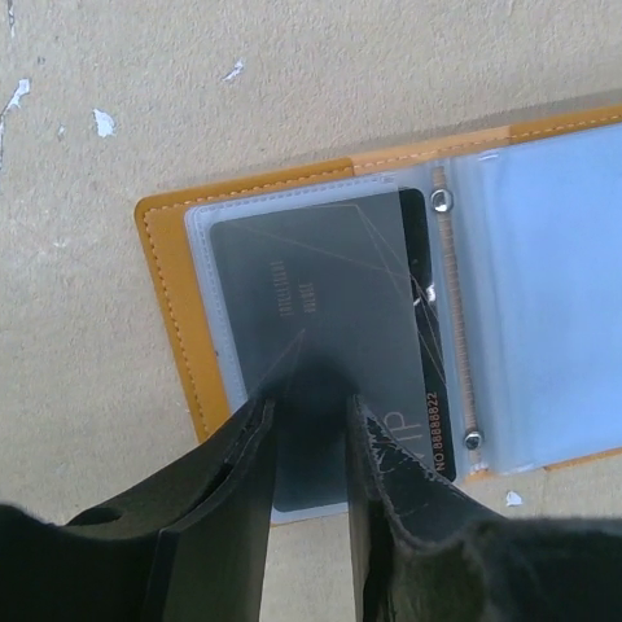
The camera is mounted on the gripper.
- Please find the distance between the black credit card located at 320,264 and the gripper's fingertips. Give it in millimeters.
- 39 millimeters.
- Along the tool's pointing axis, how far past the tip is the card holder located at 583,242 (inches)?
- 1.3 inches.
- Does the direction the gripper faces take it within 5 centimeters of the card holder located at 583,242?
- No.
